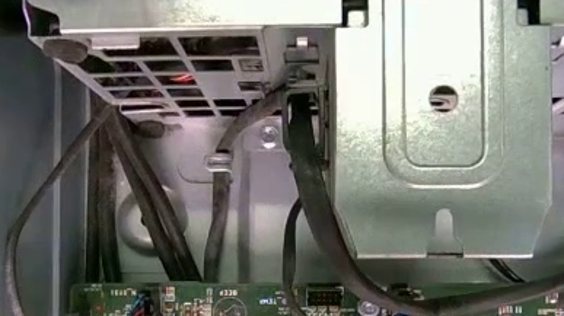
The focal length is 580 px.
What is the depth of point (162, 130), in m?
0.23
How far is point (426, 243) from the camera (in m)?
0.13
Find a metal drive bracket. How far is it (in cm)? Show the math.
Position in the image: (442, 73)
Edges: (334, 72), (548, 72)
Size in the image = 548 − 334 = 214 px
Physical size ≈ 4.8 cm
Depth = focal length × physical size ÷ size in the image = 580 × 4.8 ÷ 214 = 13.0 cm
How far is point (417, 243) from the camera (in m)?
0.13
